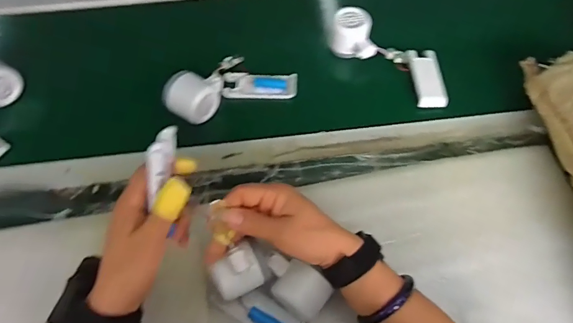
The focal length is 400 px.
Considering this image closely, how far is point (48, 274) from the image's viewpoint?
463mm

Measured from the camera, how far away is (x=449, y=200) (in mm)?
491

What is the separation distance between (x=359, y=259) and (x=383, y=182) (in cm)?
14.7

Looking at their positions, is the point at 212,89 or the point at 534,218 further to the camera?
the point at 212,89

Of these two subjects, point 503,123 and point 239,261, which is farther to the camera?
point 503,123

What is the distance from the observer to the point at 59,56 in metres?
0.627

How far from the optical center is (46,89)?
62.9 cm

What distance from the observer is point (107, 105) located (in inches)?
27.37

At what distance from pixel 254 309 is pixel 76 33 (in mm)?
491

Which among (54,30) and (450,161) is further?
(54,30)

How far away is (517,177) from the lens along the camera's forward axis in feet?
1.630

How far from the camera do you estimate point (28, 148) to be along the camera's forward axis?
624 millimetres

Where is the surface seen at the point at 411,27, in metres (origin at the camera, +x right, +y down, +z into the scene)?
(0.253, -0.267, 0.803)

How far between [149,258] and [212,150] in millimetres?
238

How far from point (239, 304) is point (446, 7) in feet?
2.199

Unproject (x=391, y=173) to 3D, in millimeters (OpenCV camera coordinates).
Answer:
(140, 17, 521)

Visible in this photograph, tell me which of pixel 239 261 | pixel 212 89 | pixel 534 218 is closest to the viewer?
pixel 239 261

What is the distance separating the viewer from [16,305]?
1.490ft

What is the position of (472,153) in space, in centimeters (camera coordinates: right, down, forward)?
(25.6, -1.0, 53.5)

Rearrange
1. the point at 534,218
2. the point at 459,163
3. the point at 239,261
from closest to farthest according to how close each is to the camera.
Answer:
the point at 239,261, the point at 534,218, the point at 459,163

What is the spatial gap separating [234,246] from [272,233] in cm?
4.5

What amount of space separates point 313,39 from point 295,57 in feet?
0.171

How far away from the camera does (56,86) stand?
0.635m
